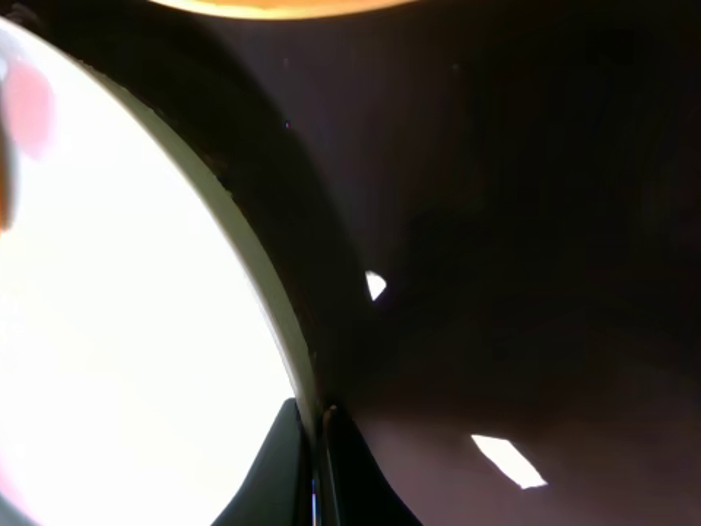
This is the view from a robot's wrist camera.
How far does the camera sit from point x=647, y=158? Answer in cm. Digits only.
7.6

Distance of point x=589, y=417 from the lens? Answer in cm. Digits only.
9.1

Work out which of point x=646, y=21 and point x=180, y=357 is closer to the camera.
point x=646, y=21

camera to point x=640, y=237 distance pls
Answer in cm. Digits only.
7.9

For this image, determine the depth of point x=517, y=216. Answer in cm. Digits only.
8.4

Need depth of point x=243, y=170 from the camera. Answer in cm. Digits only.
9.4

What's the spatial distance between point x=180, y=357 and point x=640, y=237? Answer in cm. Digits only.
9.3

